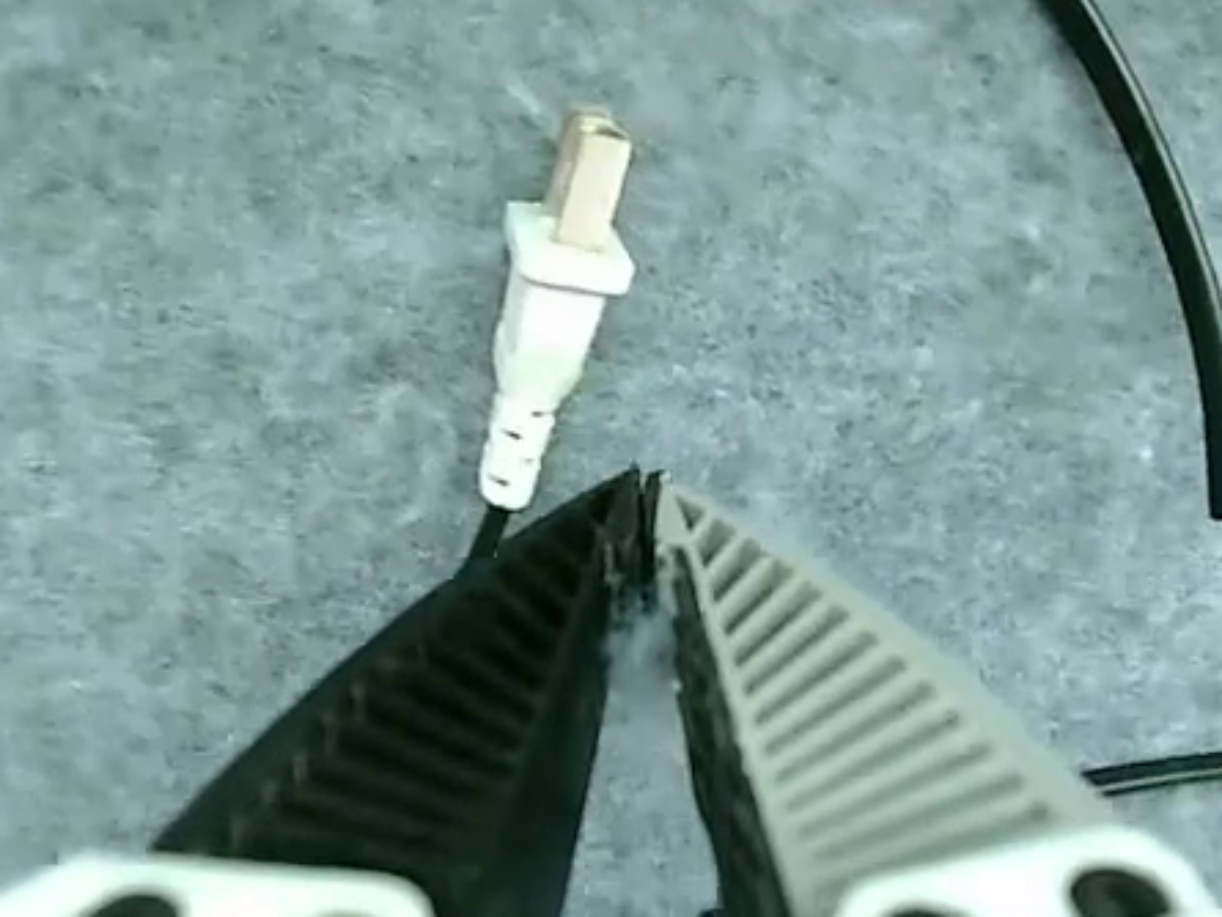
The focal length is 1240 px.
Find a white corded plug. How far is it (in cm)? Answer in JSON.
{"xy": [572, 267], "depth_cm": 15.0}
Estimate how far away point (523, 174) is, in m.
0.166
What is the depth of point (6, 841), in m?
0.186
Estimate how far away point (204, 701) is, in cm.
18.3
